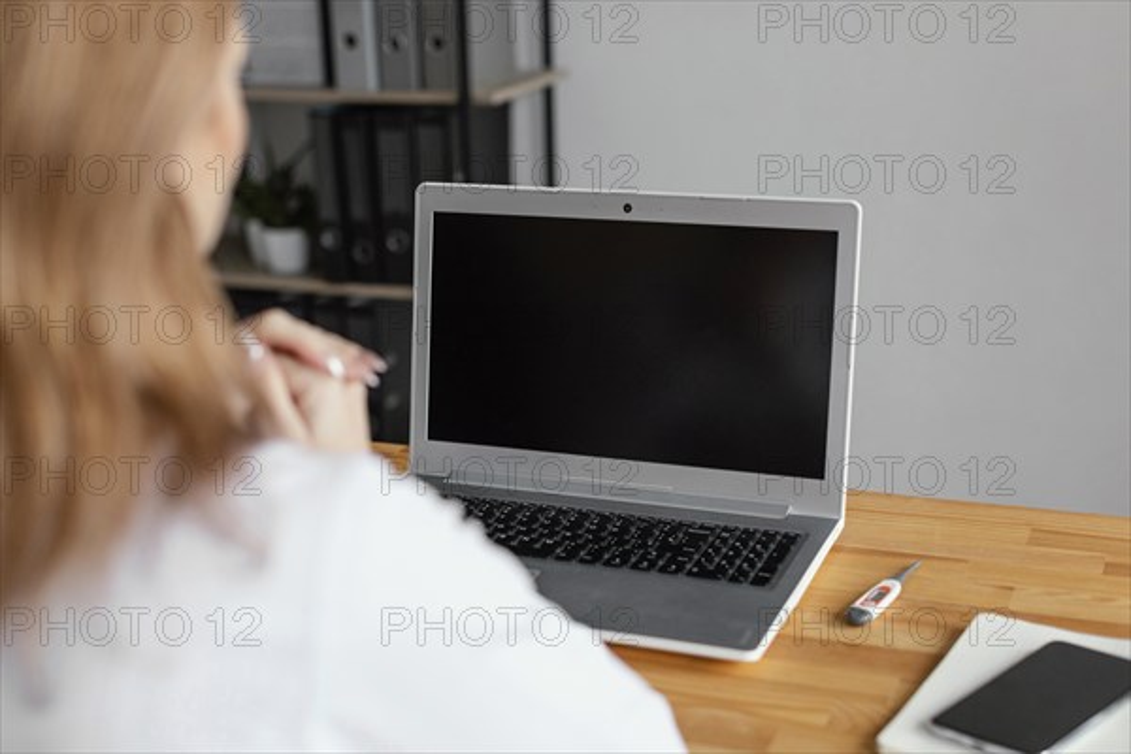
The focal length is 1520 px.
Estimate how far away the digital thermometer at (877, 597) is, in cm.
128.7
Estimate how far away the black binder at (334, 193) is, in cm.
289.1
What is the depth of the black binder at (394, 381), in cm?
303.9
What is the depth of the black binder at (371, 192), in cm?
287.3
